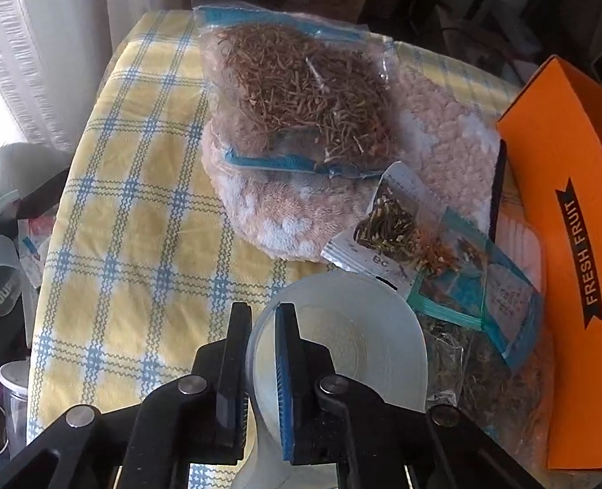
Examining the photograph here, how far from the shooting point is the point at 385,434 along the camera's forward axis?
6.6cm

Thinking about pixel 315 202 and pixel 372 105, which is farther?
pixel 372 105

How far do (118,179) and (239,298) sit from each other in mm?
97

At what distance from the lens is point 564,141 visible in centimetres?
20.9

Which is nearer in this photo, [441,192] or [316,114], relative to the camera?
[316,114]

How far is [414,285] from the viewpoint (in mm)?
152

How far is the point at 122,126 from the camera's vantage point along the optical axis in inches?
7.93

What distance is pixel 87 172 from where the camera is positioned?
185 millimetres

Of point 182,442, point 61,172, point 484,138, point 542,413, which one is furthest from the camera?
point 61,172

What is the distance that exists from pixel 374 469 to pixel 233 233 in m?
0.152

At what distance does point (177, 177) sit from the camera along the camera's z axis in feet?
0.643

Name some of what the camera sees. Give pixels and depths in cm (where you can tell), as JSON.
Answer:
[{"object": "pale grey funnel-like cup", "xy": [372, 339]}, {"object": "pink fluffy cushion", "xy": [447, 139], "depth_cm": 22.6}, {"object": "yellow-blue checked tablecloth", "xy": [129, 227], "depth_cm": 17.8}]

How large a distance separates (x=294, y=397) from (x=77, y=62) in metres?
0.386

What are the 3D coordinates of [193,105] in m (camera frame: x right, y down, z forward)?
(-0.069, -0.090, 0.217)

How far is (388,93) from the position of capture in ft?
0.725

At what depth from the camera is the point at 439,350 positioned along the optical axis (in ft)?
0.560

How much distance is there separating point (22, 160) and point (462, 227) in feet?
1.487

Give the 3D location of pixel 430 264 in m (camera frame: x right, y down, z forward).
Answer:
(0.061, 0.010, 0.163)
